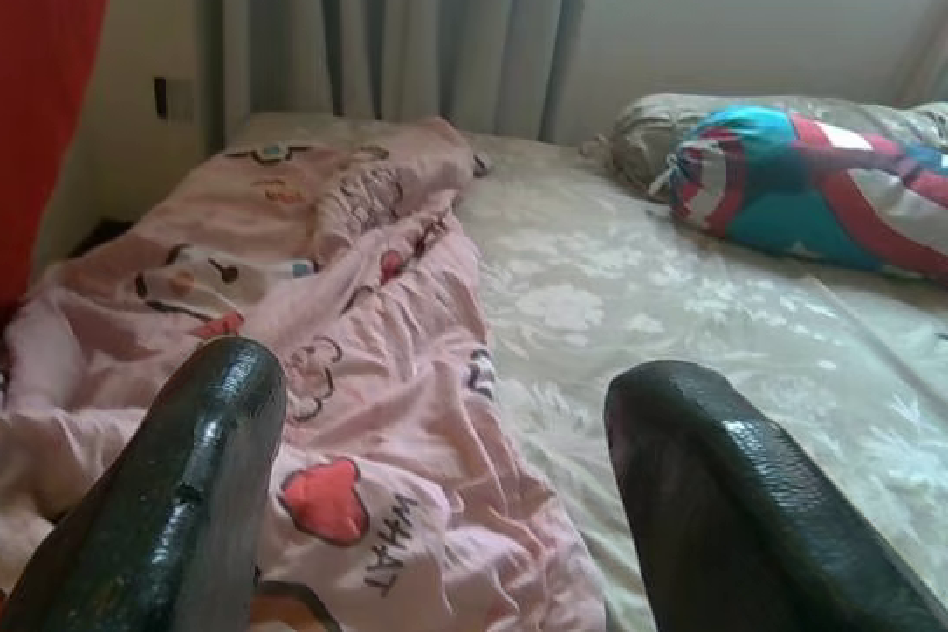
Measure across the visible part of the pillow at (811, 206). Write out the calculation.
Real size ≈ 20.2 cm
Edges: (803, 255), (825, 124)
Size in the image = √((825 − 803)² + (255 − 124)²) = 133 px
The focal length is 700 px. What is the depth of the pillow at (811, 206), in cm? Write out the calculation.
Distance = focal length × real size / size in the image = 700 × 20.2 / 133 = 106.3 cm
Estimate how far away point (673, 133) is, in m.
1.195
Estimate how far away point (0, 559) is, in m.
0.358
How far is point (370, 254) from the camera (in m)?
0.836
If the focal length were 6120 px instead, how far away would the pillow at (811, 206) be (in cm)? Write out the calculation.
Distance = focal length × real size / size in the image = 6120 × 20.2 / 133 = 929.5 cm
